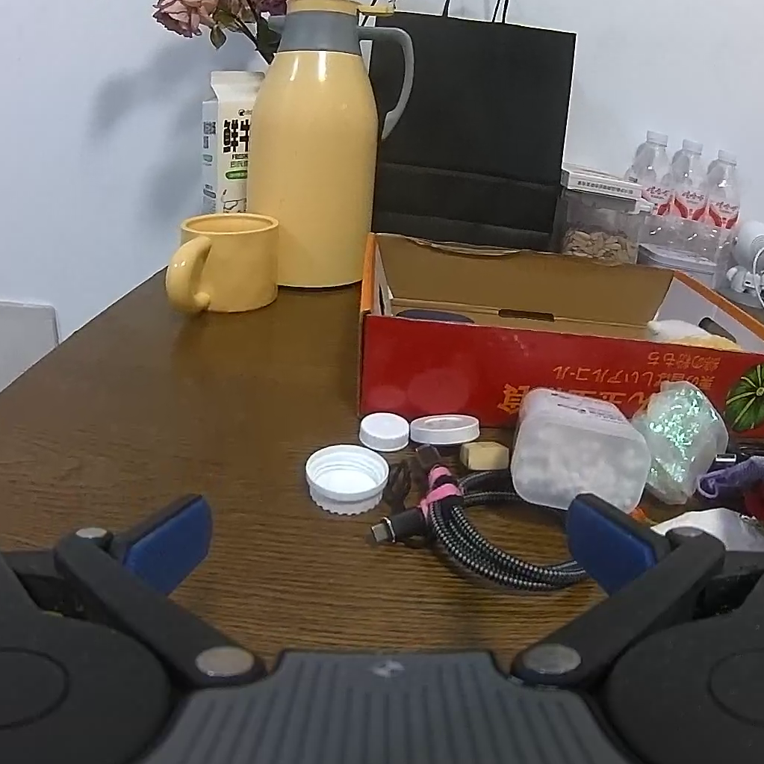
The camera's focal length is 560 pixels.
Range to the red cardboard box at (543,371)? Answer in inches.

13.0 inches

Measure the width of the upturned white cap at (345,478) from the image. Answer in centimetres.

4.1 centimetres

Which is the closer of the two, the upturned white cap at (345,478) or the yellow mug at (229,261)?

the upturned white cap

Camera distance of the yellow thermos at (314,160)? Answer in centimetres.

52.5 centimetres

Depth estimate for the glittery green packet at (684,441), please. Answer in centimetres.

27.4 centimetres

